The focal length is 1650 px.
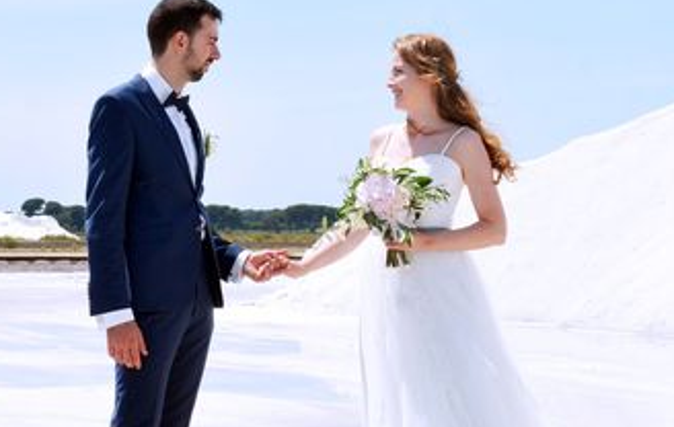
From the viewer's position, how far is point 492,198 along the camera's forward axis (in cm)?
618

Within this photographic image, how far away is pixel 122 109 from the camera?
570 cm

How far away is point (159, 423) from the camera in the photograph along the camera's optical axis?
19.4 feet

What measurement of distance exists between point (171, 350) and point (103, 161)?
2.30 ft

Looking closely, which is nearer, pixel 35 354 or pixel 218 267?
pixel 218 267

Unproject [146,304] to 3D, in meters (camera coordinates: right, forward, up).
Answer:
(-0.66, 5.73, -0.32)

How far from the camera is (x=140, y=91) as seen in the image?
578 centimetres

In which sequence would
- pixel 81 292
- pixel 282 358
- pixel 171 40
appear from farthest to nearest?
pixel 81 292
pixel 282 358
pixel 171 40

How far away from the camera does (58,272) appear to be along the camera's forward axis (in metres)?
44.2

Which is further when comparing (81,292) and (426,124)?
(81,292)

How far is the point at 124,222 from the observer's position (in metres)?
5.65

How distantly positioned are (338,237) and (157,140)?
97 cm

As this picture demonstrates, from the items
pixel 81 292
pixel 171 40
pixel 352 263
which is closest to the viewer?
pixel 171 40

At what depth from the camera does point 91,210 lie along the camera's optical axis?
561 cm

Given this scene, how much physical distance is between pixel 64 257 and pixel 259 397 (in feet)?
131

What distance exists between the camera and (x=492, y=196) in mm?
6177

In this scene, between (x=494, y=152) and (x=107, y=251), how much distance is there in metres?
1.58

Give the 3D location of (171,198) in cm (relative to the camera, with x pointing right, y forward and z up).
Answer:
(-58, 581, 5)

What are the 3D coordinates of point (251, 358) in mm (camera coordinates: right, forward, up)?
(-901, 17430, -1530)

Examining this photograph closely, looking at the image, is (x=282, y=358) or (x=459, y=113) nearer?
(x=459, y=113)

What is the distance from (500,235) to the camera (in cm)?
614

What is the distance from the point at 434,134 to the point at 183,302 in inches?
47.5
